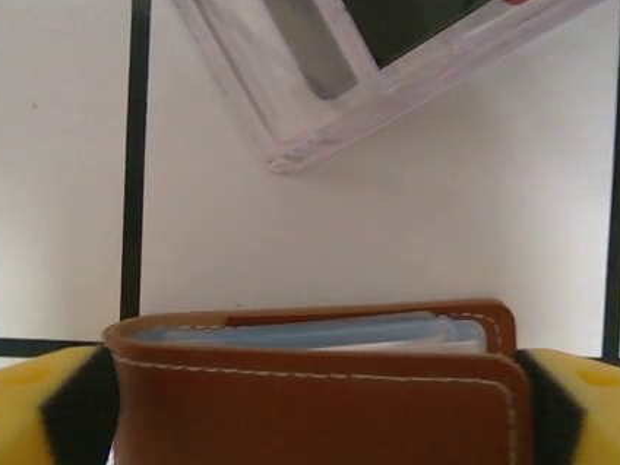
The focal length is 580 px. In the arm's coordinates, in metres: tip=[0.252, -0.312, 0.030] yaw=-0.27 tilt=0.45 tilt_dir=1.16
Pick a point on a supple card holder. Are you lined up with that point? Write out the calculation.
Supple card holder: at (227, 430)
Going straight down, the gripper lands at: (312, 374)
Error right in the picture ~ -0.014 m
Error up in the picture ~ -0.006 m
Picture right, in the arm's axes = (cos(yaw), sin(yaw)) = (cos(-0.27), sin(-0.27)) = (0.964, -0.267)
Picture up, in the arm's axes = (-sin(yaw), cos(yaw)) = (0.267, 0.964)
Move = error right * picture right + error up * picture up = -0.014 * (0.964, -0.267) + (-0.006) * (0.267, 0.964) = (-0.015, -0.002) m
Goal = tip + move = (0.252, -0.312) + (-0.015, -0.002) = (0.237, -0.314) m
Distance to move = sqrt((-0.015)**2 + (-0.002)**2) = 0.015 m
Lined up (within 0.02 m)? 0.015 < 0.02, so yes
